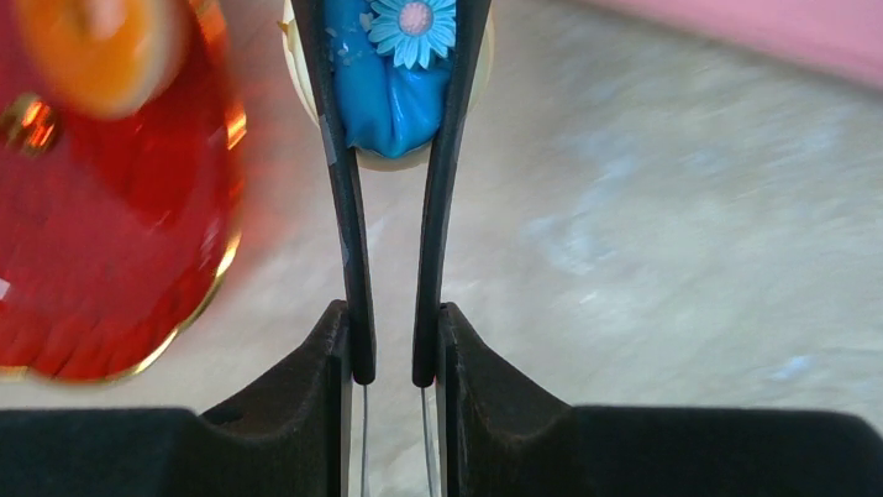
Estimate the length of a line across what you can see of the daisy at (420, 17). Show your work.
Actual span: about 1.5 cm
Opposite edges: (378, 15), (455, 20)
Span in the image = sqrt((455 - 378)^2 + (20 - 15)^2) = 77 px
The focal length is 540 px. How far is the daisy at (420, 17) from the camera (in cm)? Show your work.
Distance = focal length * actual span / span in the image = 540 * 1.5 / 77 = 10.5 cm
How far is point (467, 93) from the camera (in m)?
0.10
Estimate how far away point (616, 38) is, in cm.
19.8
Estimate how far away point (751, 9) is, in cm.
18.7
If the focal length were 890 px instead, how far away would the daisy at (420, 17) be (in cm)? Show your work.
Distance = focal length * actual span / span in the image = 890 * 1.5 / 77 = 17.3 cm
